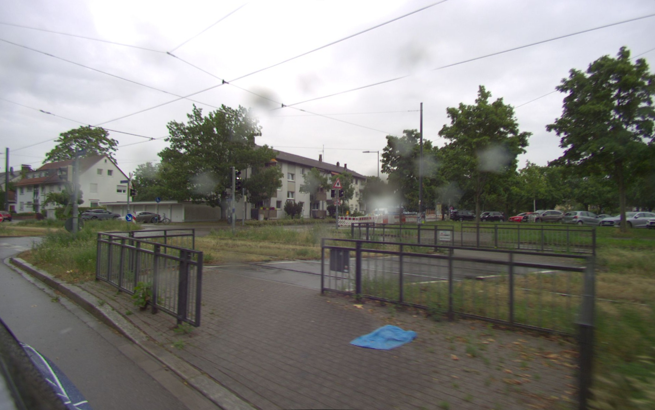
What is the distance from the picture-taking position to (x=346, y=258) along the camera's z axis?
412 inches

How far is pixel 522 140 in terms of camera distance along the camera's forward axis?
23.7m

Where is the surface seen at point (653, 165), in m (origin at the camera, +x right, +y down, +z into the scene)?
(18.28, -2.05, 18.82)

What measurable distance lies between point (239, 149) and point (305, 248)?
91.8 ft

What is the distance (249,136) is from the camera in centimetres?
3589

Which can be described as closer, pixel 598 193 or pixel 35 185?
pixel 598 193

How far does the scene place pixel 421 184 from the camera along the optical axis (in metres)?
32.6

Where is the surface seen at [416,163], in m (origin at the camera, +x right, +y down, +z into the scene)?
(8.68, -3.64, 31.52)

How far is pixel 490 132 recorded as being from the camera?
889 inches

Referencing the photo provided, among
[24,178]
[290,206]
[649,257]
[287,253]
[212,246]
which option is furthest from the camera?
[24,178]

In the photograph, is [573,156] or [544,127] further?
[544,127]

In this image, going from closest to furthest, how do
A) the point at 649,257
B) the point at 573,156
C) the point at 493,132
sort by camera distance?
the point at 649,257, the point at 573,156, the point at 493,132

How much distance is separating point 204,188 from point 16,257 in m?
24.4

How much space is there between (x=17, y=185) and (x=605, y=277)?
96950 mm

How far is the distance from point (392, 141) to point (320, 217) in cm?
2769

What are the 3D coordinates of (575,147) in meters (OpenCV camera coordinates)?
(14.03, -3.06, 18.87)

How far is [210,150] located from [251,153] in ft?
27.8

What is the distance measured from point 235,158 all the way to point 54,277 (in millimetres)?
31404

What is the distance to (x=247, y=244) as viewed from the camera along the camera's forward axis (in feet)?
48.0

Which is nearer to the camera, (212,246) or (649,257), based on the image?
(649,257)

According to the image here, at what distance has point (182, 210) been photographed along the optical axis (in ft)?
135

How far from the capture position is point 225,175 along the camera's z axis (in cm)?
4003

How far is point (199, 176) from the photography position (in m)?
40.0
